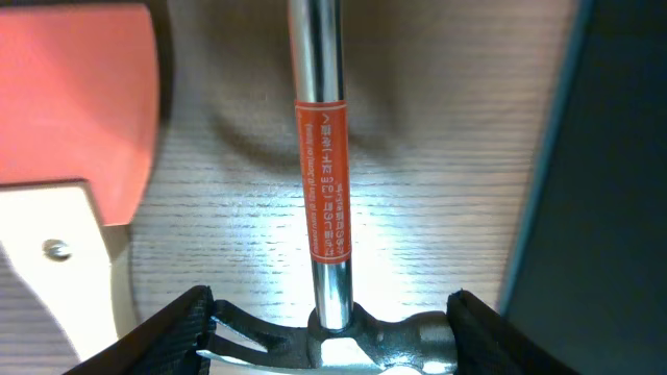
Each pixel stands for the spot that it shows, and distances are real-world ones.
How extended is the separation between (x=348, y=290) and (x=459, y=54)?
0.312 feet

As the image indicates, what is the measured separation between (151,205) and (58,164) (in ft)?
0.109

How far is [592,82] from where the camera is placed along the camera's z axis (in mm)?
117

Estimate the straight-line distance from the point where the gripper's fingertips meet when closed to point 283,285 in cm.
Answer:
6.4

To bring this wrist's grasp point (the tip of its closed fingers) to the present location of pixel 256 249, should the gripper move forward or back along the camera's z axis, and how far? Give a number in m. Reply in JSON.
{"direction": "forward", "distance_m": 0.051}

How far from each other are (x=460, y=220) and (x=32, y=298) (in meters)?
0.190

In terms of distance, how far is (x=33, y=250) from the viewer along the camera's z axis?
0.120 meters

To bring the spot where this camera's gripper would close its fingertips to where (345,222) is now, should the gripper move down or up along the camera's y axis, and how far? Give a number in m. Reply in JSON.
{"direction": "up", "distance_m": 0.026}

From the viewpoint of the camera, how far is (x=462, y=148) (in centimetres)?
13.8

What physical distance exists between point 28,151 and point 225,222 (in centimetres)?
6.8

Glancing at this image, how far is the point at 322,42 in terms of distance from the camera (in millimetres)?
62

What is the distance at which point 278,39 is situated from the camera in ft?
0.384

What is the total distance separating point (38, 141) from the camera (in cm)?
10.9

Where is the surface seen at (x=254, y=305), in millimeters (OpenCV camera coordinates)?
(-38, 55, 157)

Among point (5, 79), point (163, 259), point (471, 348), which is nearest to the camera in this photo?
point (471, 348)

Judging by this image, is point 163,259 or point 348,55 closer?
point 348,55

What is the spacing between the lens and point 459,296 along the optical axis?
8.9 centimetres

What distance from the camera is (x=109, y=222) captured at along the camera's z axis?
0.121 m

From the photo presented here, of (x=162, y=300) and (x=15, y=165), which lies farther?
(x=162, y=300)

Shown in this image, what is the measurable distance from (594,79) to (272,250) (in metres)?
0.138

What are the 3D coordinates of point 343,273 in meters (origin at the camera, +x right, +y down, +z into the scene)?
(0.002, 0.020, 0.080)

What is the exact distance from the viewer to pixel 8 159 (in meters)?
0.110

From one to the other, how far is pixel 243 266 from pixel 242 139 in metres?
0.057

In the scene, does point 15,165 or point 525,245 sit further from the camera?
point 525,245

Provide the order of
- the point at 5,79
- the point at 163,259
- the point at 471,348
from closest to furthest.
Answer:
the point at 471,348
the point at 5,79
the point at 163,259

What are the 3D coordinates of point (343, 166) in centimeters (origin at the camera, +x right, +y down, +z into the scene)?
(0.1, -0.5, 7.0)

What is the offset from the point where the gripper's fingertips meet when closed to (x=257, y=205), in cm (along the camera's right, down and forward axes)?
(-3.1, -2.7, 4.4)
